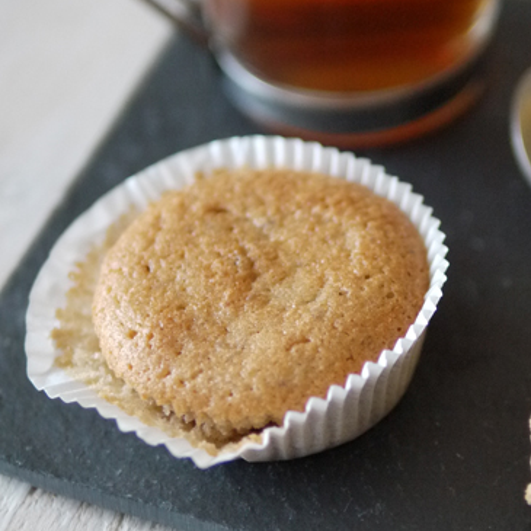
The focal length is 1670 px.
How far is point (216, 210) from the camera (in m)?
0.29
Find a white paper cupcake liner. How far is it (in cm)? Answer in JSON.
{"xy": [298, 425], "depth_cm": 26.1}
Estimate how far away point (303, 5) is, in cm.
31.2
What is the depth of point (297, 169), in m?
0.30
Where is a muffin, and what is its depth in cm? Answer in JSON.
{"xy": [240, 300], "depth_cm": 27.4}
